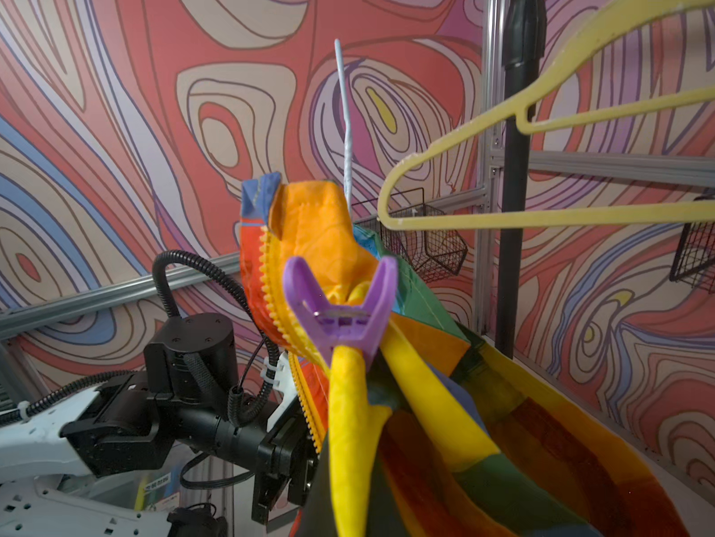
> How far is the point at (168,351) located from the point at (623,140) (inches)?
I'd say 27.3 in.
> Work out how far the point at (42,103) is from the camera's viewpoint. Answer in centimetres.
Roughly 41.5 cm.
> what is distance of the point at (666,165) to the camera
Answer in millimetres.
I'd estimate 434 mm.
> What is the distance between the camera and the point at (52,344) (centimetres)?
I'd say 52.7 cm.
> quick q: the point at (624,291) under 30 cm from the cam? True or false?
false
